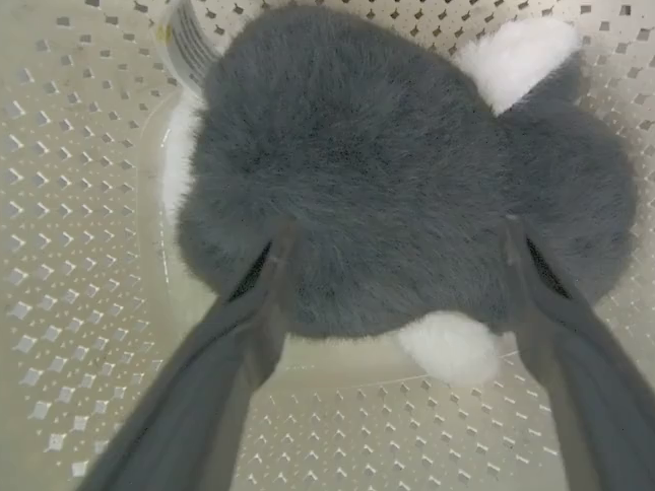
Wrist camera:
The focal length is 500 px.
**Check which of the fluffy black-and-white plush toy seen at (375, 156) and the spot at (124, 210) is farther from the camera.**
Between the fluffy black-and-white plush toy seen at (375, 156) and the spot at (124, 210), the one lying at greater depth is the spot at (124, 210).

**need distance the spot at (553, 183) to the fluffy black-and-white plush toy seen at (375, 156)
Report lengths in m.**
The distance separating the spot at (553, 183) and the fluffy black-and-white plush toy seen at (375, 156) is roughly 0.074 m.

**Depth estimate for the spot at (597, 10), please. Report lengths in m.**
The spot at (597, 10) sits 0.202 m from the camera.

